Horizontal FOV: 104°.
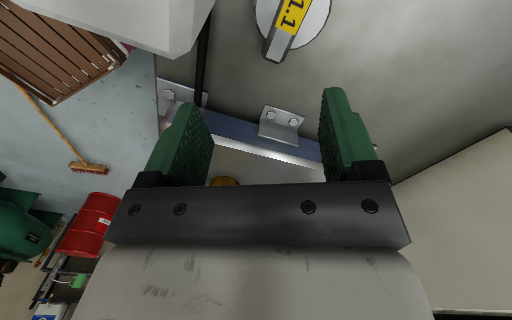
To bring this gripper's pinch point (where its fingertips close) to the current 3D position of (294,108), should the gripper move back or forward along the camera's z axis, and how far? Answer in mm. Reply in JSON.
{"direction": "forward", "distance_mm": 92}

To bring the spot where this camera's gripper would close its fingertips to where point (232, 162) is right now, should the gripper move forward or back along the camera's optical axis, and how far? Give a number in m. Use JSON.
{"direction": "forward", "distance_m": 0.094}

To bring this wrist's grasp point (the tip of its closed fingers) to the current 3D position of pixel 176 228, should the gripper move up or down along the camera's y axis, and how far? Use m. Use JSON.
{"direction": "down", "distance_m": 0.048}

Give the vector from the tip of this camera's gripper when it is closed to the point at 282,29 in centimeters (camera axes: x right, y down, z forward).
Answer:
(1.6, -6.7, 1.4)

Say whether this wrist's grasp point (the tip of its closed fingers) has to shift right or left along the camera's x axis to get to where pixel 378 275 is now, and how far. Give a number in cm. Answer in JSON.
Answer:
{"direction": "right", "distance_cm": 2.7}

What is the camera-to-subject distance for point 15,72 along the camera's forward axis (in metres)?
0.86

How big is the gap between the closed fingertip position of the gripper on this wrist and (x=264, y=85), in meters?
0.09

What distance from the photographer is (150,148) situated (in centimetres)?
167.5

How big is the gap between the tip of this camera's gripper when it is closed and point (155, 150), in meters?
0.06

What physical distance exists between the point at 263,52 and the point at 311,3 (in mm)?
45

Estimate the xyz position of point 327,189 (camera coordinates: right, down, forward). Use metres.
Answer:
(0.023, 0.010, 0.065)

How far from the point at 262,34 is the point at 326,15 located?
0.150 feet

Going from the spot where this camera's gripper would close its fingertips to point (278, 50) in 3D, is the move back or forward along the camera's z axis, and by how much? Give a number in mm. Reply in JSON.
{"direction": "forward", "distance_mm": 26}

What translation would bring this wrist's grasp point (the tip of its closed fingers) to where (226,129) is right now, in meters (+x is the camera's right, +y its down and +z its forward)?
(-0.034, -0.006, 0.077)

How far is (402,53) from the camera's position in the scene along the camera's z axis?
16.9 cm

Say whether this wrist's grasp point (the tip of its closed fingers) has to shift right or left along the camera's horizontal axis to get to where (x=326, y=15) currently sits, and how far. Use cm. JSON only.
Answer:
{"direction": "right", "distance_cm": 4.6}

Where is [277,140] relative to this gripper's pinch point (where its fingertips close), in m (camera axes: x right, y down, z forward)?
(0.021, 0.004, 0.091)

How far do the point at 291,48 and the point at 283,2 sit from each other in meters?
0.03

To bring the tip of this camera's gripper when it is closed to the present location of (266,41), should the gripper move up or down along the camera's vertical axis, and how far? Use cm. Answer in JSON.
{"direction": "up", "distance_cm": 6.5}

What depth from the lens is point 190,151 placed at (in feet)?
0.36
